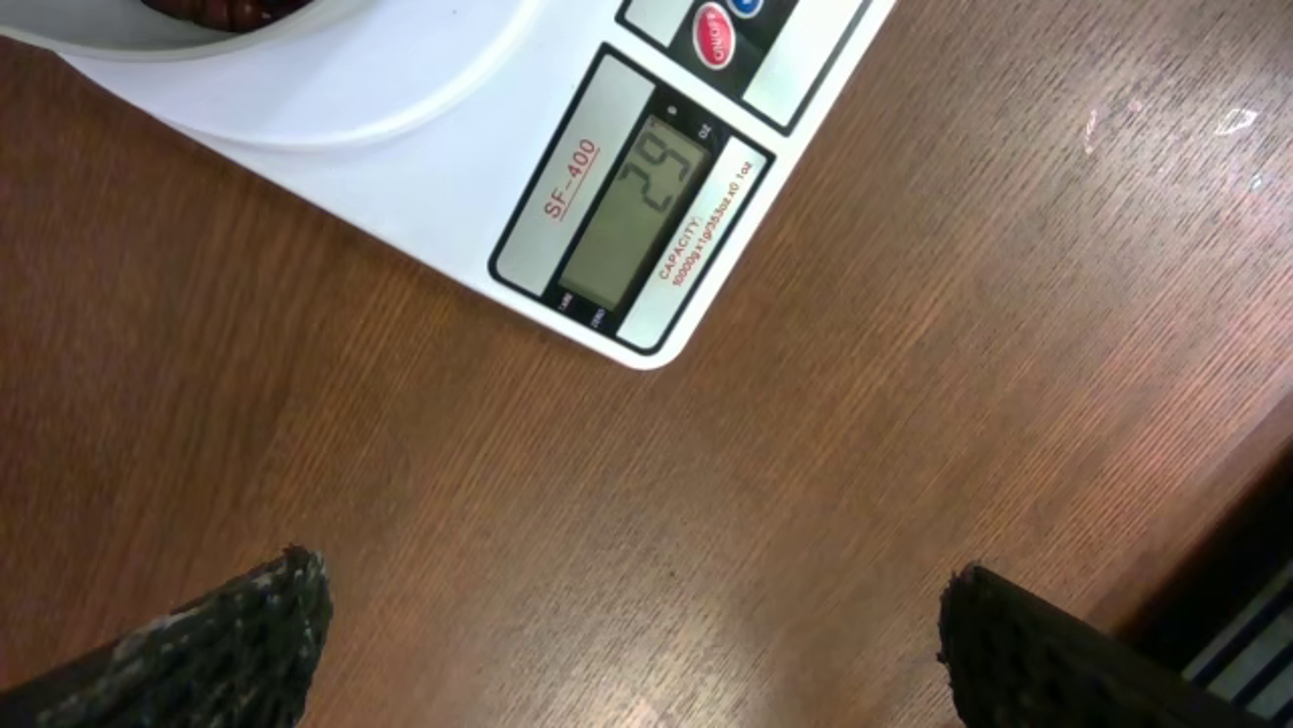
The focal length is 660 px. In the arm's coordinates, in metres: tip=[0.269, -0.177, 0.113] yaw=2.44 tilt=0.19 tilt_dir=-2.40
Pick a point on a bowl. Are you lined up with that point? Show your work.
Bowl: at (95, 29)
Going straight down, the gripper lands at: (635, 369)
Offset right in the image ≈ -0.095 m
Offset up in the image ≈ 0.083 m
Image right, in the arm's axes = (cos(yaw), sin(yaw)) = (cos(2.44), sin(2.44)) = (-0.764, 0.645)
Image up, in the arm's axes = (-sin(yaw), cos(yaw)) = (-0.645, -0.764)
Move = offset right × image right + offset up × image up = -0.095 × (-0.764, 0.645) + 0.083 × (-0.645, -0.764) = (0.019, -0.125) m
Goal = tip + move = (0.269, -0.177) + (0.019, -0.125) = (0.288, -0.302) m
Length of the move = √(0.019² + (-0.125)²) = 0.126 m
Lined up (within 0.02 m)? 0.126 ≥ 0.02, so no
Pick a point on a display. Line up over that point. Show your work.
Display: at (667, 160)
Going straight down, the gripper lands at: (635, 369)
Offset right in the image ≈ 0.008 m
Offset up in the image ≈ 0.065 m
Image right, in the arm's axes = (cos(yaw), sin(yaw)) = (cos(2.44), sin(2.44)) = (-0.764, 0.645)
Image up, in the arm's axes = (-sin(yaw), cos(yaw)) = (-0.645, -0.764)
Move = offset right × image right + offset up × image up = 0.008 × (-0.764, 0.645) + 0.065 × (-0.645, -0.764) = (-0.048, -0.045) m
Goal = tip + move = (0.269, -0.177) + (-0.048, -0.045) = (0.221, -0.222) m
Length of the move = √((-0.048)² + (-0.045)²) = 0.066 m
Lined up before the move (within 0.02 m)? 0.066 ≥ 0.02, so no
